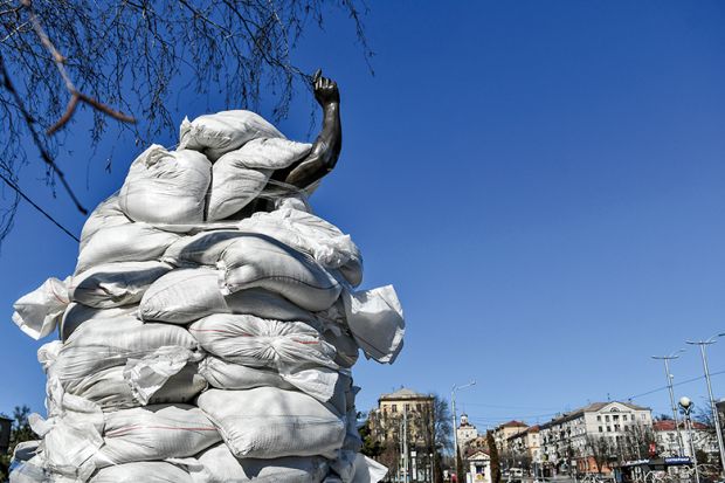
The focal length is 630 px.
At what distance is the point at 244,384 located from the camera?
10.3ft

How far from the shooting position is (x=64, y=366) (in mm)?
3096

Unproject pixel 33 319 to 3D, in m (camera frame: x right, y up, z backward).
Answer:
(-1.87, -0.44, -3.61)

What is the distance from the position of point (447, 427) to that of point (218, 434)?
1542 inches

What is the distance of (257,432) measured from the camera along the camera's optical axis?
289 cm

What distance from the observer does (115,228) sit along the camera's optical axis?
3.56 metres

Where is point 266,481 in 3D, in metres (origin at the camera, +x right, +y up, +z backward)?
(-0.45, -1.11, -2.94)

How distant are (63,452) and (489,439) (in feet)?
99.4

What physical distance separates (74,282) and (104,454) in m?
1.00

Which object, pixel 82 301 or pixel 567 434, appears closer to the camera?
pixel 82 301

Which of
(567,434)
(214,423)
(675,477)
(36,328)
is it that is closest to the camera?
(214,423)

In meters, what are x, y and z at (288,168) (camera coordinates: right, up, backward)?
(-0.49, 0.47, -4.15)

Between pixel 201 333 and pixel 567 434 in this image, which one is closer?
pixel 201 333

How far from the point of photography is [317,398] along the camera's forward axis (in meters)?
3.22

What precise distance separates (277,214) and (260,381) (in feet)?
3.49

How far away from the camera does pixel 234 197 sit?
12.4 feet

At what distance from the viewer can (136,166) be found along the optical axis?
386 cm

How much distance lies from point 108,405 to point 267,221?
1301mm

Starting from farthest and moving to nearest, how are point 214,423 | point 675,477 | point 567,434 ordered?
point 567,434 > point 675,477 > point 214,423

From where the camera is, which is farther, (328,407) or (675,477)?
(675,477)

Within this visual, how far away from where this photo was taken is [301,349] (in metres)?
3.22

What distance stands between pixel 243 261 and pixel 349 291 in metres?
0.76

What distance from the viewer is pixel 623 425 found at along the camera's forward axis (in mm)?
71625
